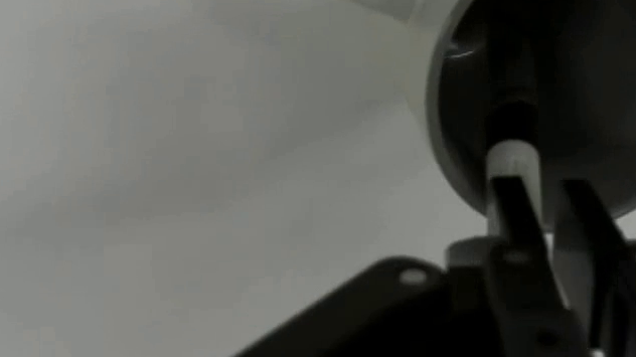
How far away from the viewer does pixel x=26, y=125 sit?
11.6 inches.

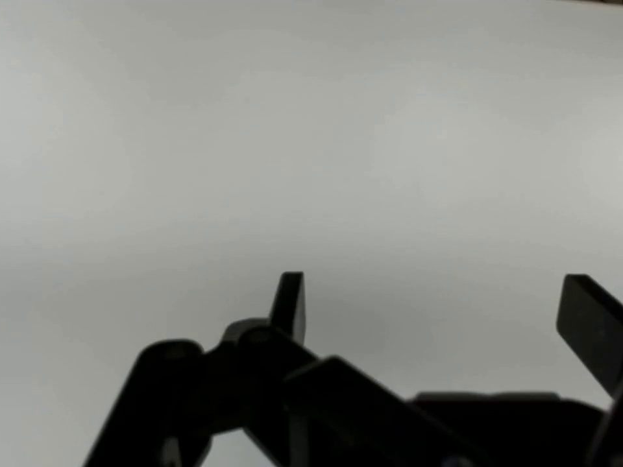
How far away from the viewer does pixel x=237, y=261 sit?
17.5 inches.

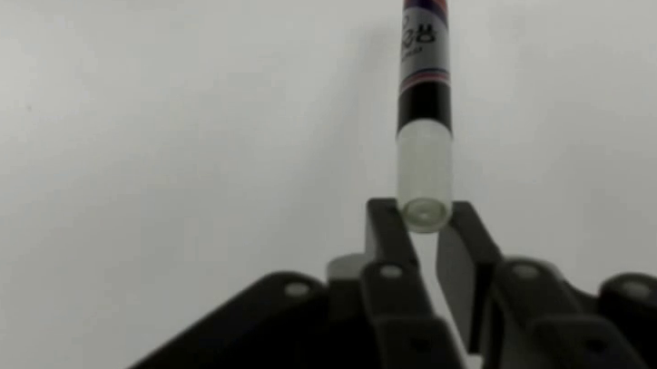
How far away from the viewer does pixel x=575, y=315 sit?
4.3 inches.

